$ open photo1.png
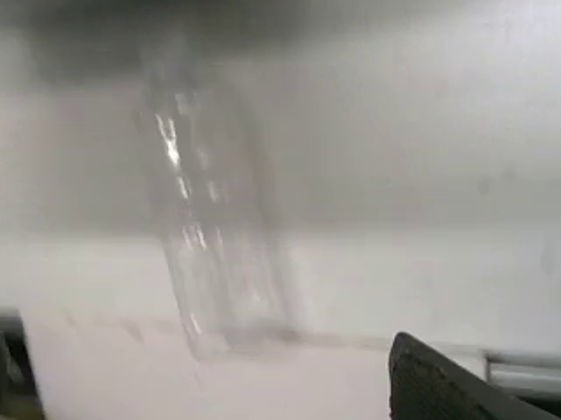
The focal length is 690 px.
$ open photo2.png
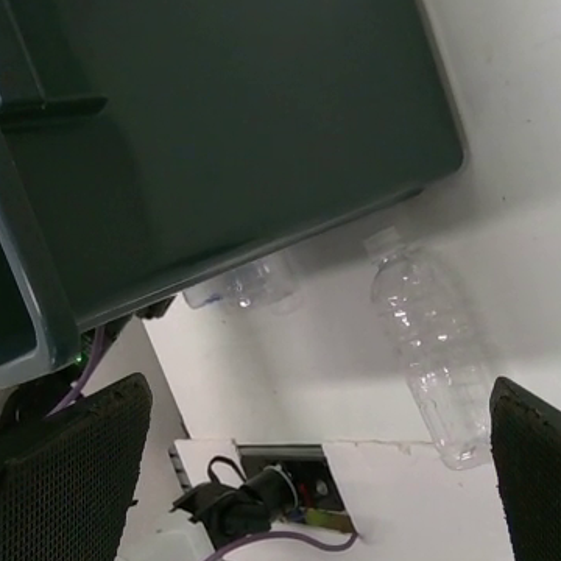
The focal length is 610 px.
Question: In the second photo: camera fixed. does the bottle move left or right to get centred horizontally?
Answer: left

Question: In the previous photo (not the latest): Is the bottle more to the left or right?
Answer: left

